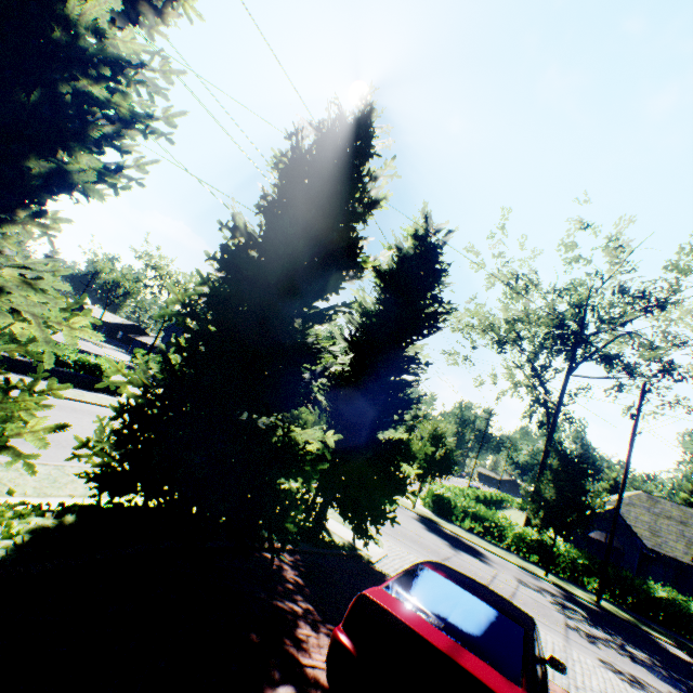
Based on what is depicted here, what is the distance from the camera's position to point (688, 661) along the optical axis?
1441cm

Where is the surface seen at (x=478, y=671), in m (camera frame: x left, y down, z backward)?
(-1.12, 2.76, -2.94)

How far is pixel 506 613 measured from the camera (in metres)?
3.88

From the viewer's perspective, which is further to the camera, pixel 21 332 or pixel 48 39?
pixel 21 332

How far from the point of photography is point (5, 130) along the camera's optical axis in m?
3.07

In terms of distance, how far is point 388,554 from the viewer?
41.3 ft

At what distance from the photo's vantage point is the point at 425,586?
13.1 feet

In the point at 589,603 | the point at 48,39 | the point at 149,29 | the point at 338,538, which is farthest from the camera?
the point at 589,603

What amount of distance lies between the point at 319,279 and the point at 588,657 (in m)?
13.9

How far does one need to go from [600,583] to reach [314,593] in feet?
63.7

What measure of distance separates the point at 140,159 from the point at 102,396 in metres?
19.5

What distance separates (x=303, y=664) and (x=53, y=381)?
4.89 m

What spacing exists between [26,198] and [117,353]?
6702cm

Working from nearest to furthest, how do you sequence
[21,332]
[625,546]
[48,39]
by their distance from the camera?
[48,39]
[21,332]
[625,546]

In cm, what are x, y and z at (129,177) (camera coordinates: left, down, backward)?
(314, -245, -500)

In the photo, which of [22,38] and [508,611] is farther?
[508,611]

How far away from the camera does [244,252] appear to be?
736cm

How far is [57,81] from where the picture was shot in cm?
329

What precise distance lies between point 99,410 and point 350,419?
13.5 m

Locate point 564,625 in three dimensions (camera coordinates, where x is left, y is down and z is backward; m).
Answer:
(-8.00, 10.23, -12.71)

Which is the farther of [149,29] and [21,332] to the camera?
[149,29]

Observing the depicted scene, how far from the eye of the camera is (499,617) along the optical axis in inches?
148

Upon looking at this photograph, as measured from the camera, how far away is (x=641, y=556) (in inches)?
1051
